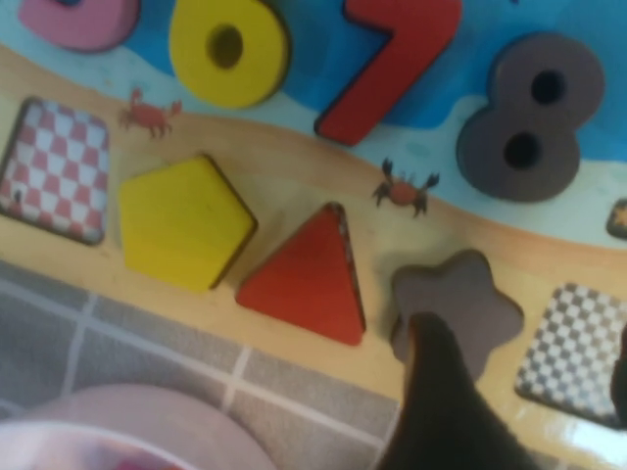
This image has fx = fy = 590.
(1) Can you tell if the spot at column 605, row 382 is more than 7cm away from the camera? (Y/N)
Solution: Y
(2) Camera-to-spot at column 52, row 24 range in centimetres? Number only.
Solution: 14.8
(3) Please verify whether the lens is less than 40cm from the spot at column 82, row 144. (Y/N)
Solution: Y
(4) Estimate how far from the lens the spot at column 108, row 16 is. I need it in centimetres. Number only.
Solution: 14.5
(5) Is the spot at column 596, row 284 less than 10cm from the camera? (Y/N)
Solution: N
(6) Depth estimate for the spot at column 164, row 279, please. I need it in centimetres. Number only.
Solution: 16.2
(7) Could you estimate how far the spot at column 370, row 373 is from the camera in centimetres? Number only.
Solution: 16.9
